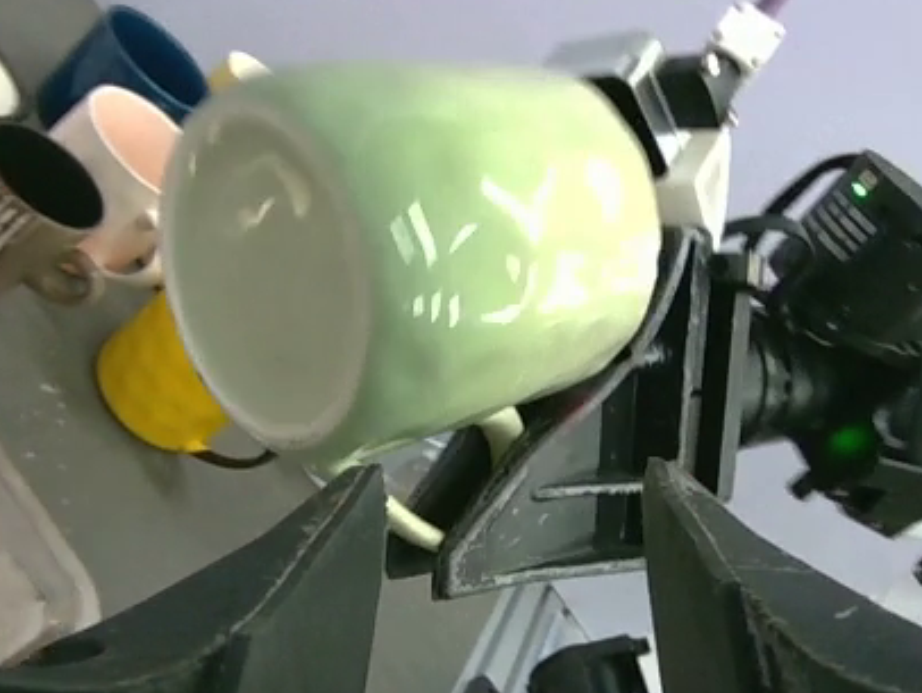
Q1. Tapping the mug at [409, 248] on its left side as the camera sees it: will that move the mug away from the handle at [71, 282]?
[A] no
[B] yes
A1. [B]

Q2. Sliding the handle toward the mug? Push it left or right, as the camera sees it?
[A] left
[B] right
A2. [B]

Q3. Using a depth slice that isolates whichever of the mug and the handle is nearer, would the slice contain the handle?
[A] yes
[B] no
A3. [B]

